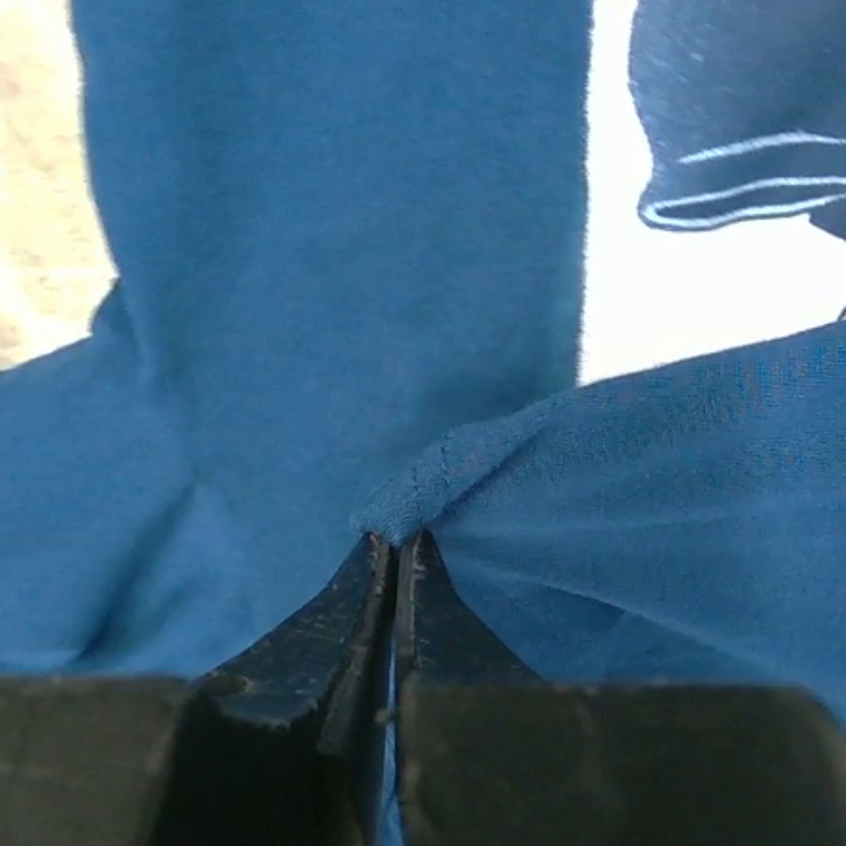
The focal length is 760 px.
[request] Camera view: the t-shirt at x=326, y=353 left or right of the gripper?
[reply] Left.
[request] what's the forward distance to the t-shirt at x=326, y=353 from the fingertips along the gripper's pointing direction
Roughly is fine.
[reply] 6 centimeters.
